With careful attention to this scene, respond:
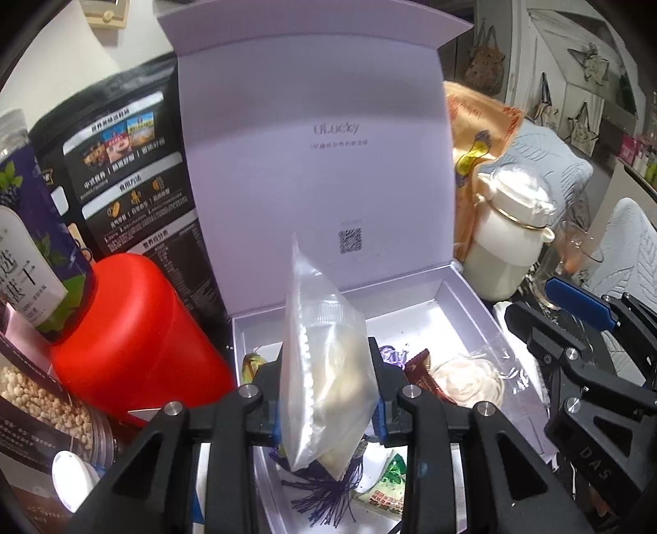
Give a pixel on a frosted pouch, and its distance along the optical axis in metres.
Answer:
[325, 369], 0.070 metres

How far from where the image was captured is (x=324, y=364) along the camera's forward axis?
0.234 ft

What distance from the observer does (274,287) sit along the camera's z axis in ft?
0.662

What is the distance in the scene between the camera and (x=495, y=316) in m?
0.248

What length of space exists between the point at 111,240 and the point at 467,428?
0.224 m

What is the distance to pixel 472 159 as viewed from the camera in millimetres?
191

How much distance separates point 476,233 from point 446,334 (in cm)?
11.5

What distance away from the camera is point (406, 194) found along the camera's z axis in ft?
0.646

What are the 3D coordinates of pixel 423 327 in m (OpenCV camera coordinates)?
(0.103, 0.053, 0.254)

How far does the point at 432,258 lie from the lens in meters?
0.232

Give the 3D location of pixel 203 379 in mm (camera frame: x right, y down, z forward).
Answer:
(-82, 67, 143)

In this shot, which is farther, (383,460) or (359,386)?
(383,460)

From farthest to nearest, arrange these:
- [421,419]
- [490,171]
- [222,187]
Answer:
[490,171]
[222,187]
[421,419]

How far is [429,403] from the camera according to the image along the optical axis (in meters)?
0.069

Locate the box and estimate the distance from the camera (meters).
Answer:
(472,296), 0.216 meters

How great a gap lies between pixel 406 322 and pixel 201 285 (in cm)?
21.0

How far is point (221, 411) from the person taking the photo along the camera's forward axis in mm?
65

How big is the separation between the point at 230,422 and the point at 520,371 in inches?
8.55

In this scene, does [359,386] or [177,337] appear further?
[177,337]
